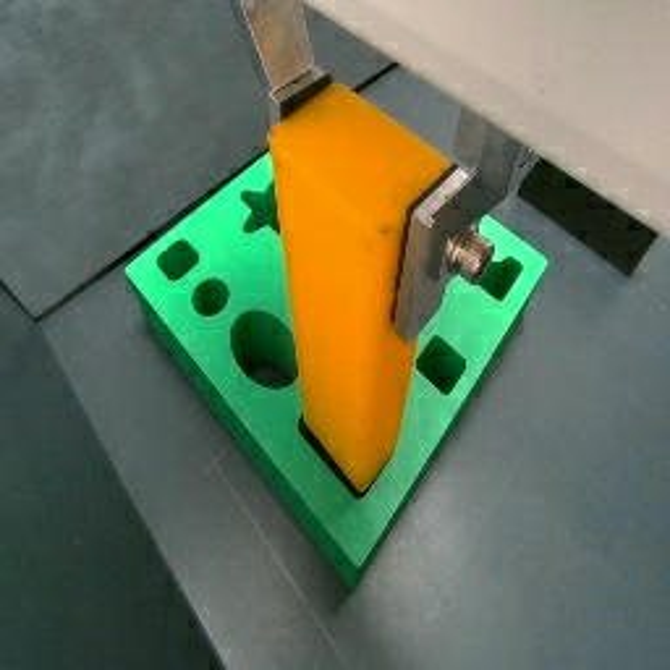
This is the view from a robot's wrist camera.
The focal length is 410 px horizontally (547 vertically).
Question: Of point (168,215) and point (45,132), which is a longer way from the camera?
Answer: Point (168,215)

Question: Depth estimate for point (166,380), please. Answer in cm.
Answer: 32.0 cm

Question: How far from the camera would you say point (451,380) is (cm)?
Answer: 29.4 cm

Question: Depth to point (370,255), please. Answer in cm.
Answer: 11.4 cm

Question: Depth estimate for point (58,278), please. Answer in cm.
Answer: 34.5 cm

